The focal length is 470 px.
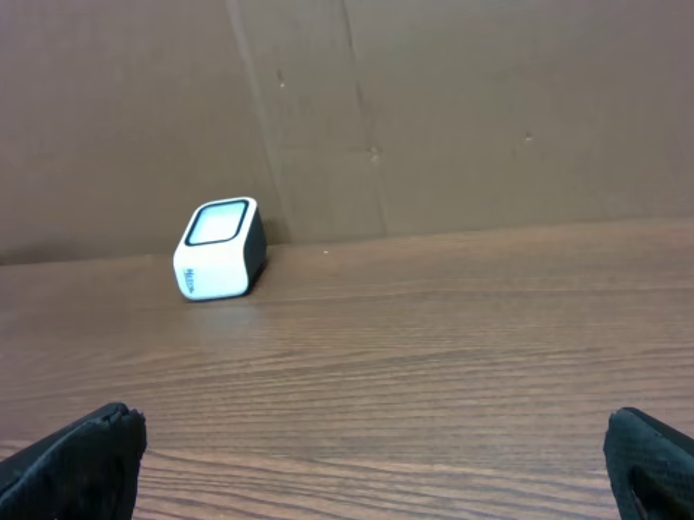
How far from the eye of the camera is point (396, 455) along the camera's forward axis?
314 millimetres

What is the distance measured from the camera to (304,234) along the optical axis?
2.284 feet

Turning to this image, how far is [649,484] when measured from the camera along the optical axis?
0.249 ft

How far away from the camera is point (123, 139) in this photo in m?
0.717

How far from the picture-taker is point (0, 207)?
865 mm

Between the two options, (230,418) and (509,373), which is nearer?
(509,373)

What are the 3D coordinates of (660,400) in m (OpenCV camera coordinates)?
(0.214, 0.097, 0.303)

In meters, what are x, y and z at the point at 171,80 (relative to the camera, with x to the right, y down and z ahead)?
(-0.235, -0.243, 0.649)

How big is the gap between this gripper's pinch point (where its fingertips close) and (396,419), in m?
0.264

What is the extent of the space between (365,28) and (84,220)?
57.3 cm

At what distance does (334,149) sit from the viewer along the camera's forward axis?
62.3 centimetres

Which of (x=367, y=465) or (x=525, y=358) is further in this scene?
(x=525, y=358)

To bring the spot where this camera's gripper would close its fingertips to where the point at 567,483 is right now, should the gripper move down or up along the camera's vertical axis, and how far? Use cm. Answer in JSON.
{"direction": "down", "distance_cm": 9.8}

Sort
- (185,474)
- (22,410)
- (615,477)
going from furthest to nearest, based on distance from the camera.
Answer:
1. (22,410)
2. (185,474)
3. (615,477)

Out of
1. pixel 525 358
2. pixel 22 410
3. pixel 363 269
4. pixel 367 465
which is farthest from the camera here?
pixel 363 269

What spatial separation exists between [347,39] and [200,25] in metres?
0.194

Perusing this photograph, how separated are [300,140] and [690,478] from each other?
0.609 meters

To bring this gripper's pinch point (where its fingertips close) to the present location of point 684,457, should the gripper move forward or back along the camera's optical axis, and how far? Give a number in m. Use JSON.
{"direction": "back", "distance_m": 0.028}

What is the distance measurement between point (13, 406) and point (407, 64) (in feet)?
1.782

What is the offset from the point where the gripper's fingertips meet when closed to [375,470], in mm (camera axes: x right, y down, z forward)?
(12, 104, 214)

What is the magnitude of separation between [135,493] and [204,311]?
487mm

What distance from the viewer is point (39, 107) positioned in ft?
2.424

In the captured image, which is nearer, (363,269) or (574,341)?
(574,341)

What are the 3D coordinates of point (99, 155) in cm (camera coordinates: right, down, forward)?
(-37.8, -16.1, 74.5)

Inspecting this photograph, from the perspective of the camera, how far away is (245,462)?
0.340m

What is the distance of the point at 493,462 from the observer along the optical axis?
0.956 feet

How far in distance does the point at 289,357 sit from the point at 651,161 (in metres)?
0.462
